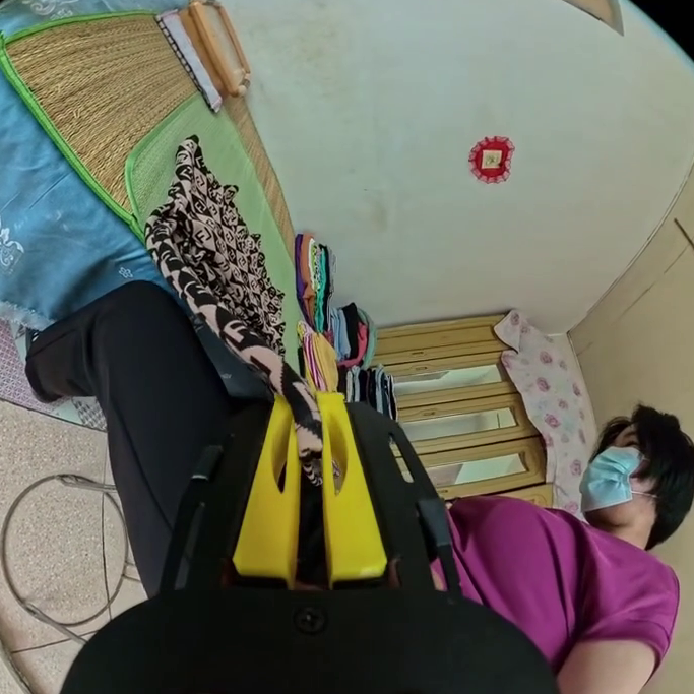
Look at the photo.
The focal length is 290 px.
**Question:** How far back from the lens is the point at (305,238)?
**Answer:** 166.3 centimetres.

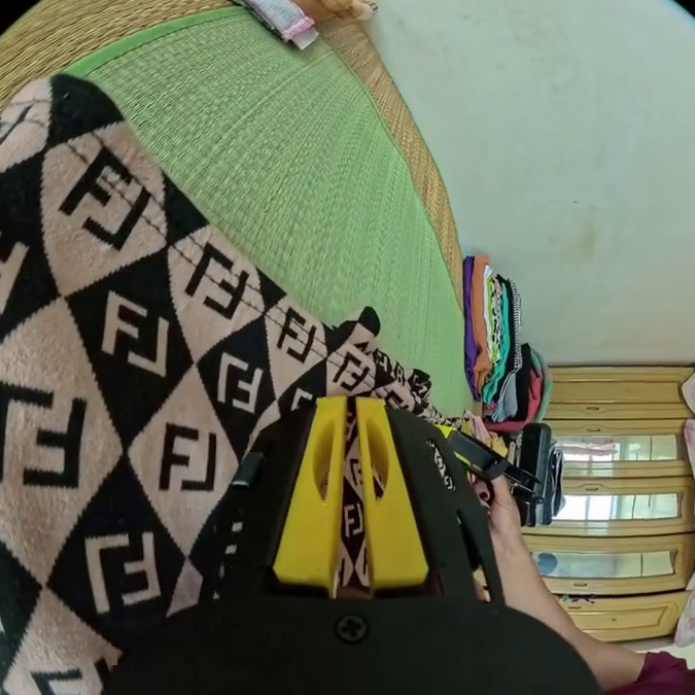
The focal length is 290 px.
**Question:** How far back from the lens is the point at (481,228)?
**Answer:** 99.4 centimetres.

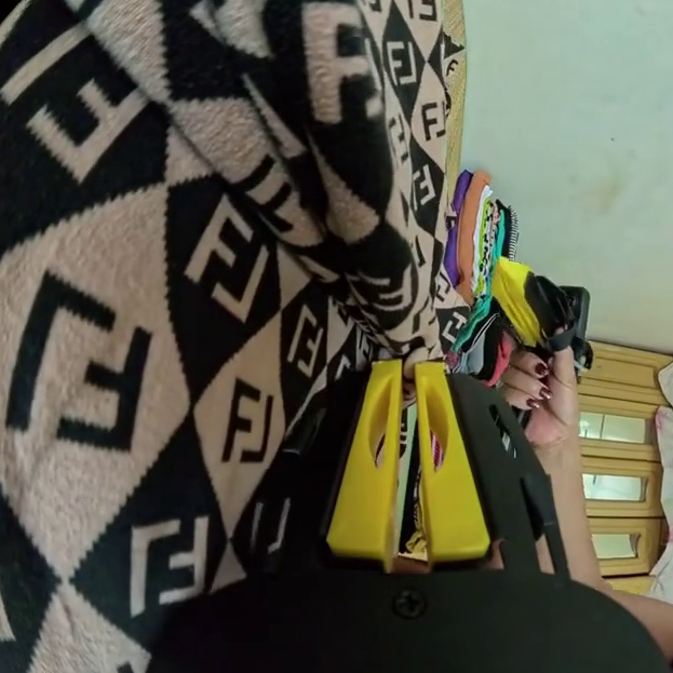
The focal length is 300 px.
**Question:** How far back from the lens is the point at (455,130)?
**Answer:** 61.4 centimetres.

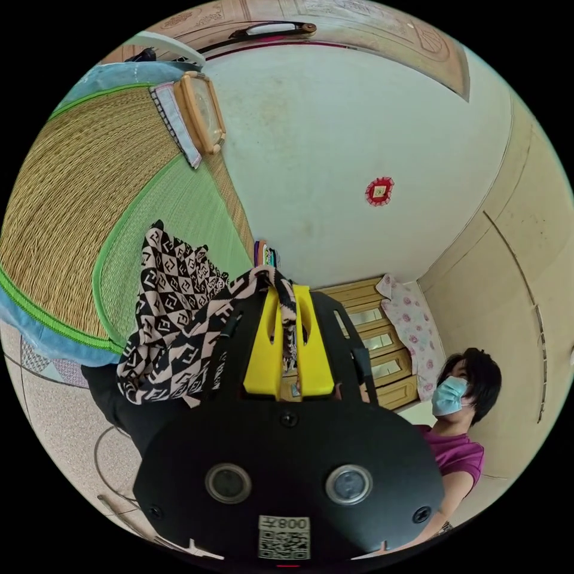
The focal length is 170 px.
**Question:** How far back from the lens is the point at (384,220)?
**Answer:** 147.3 centimetres.

